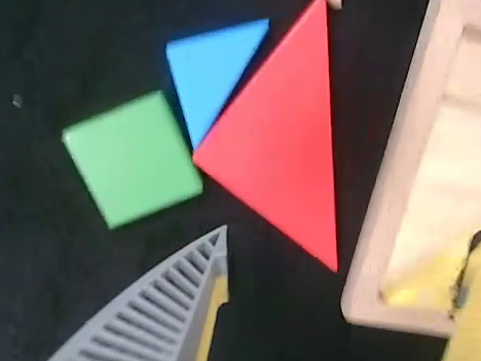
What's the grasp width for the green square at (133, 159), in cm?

approx. 3.6 cm

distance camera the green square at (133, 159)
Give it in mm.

approx. 156 mm

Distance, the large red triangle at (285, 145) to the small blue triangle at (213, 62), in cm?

approx. 3.7 cm

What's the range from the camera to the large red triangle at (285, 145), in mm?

approx. 160 mm

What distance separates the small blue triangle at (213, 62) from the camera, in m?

approx. 0.149 m

